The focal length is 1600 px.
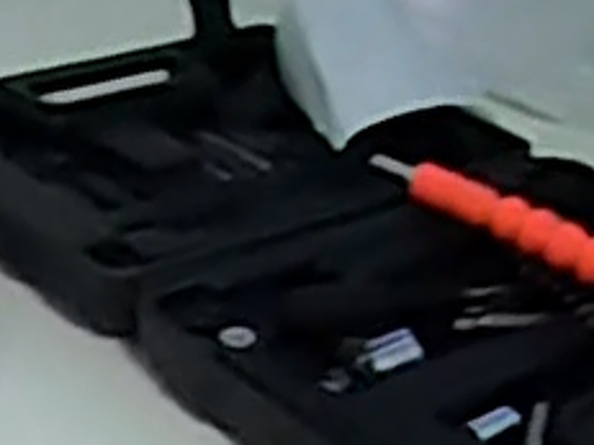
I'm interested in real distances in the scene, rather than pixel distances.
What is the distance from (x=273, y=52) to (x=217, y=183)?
0.390ft

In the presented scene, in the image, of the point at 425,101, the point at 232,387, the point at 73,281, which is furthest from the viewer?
the point at 425,101

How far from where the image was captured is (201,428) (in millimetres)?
494

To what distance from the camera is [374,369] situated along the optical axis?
0.506 m

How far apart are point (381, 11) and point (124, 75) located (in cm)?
12.2

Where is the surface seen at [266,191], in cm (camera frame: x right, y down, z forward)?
(-1.2, -1.2, 63.1)

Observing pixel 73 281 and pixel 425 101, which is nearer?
pixel 73 281

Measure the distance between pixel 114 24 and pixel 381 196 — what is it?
0.871ft

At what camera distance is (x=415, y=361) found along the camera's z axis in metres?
0.508

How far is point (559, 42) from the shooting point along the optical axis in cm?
98.0

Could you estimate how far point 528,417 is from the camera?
0.484 metres

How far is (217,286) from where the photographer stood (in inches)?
20.58

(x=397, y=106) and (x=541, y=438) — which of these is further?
(x=397, y=106)

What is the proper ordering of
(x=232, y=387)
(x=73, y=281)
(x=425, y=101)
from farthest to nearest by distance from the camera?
(x=425, y=101) → (x=73, y=281) → (x=232, y=387)

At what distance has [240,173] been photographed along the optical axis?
0.636 m

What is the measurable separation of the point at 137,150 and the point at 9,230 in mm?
90

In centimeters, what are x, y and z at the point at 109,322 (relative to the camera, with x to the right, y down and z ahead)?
(-6.1, 3.3, 51.9)

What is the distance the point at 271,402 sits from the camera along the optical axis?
0.457 m

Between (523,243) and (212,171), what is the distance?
0.467 feet

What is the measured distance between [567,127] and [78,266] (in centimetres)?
30.4

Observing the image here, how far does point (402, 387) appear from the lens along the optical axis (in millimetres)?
505

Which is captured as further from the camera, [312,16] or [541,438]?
[312,16]

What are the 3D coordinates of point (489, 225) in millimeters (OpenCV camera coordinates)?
(67, 1, 557)
